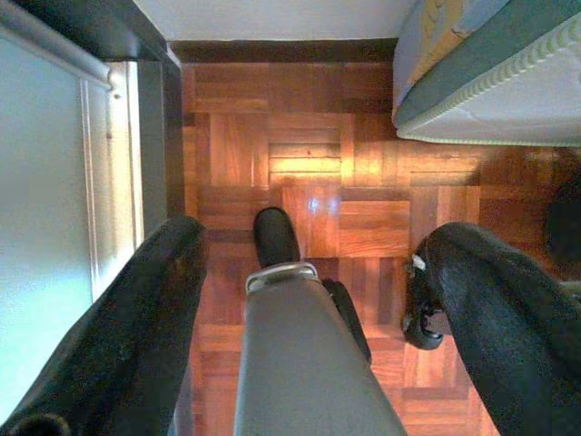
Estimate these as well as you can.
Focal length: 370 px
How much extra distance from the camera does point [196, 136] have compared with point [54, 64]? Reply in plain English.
8.5 in farther.
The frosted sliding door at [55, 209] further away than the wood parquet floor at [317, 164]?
no
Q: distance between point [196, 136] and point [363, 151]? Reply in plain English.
Roughly 11.3 in.
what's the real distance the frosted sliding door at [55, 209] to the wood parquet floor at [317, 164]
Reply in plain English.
15.3 in or so.
